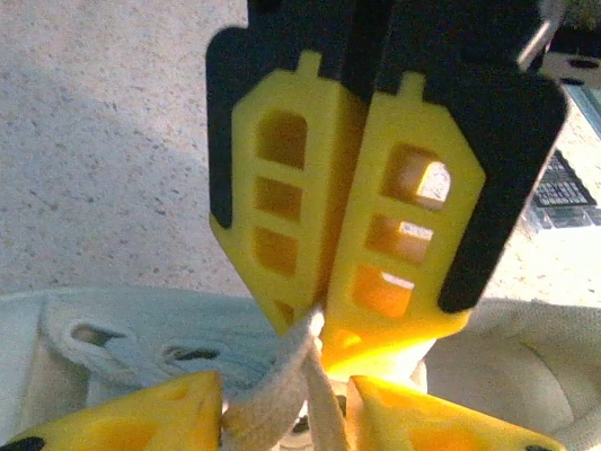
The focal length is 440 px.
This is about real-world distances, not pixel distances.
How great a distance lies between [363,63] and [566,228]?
0.248 meters

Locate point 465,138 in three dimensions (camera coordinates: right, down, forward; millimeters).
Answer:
(23, -12, 63)

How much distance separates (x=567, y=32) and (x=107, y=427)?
0.359 ft

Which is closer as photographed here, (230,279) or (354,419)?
(354,419)

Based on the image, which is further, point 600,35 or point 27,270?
point 27,270

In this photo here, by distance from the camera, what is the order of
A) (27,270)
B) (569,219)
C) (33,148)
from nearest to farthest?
(27,270)
(33,148)
(569,219)

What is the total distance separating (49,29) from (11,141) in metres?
0.110

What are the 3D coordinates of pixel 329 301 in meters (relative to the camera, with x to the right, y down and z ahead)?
(0.006, 0.015, 0.087)

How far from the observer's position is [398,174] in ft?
0.240

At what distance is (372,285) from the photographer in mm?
84

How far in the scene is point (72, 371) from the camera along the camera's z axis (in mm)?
126

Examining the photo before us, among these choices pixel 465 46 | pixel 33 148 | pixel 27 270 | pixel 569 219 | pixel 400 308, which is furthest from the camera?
pixel 569 219

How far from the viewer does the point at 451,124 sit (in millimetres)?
63

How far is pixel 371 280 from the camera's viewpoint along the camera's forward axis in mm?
84

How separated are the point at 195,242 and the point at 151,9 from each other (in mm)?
220

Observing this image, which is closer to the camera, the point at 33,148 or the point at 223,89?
the point at 223,89

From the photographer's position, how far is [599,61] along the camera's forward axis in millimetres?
88

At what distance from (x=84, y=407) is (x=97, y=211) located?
121 mm

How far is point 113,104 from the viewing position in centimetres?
26.7

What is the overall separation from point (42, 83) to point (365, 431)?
0.936 feet

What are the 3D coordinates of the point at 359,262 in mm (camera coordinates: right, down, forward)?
(10, 7, 80)

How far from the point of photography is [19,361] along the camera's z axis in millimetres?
124

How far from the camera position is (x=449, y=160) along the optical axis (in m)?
0.065
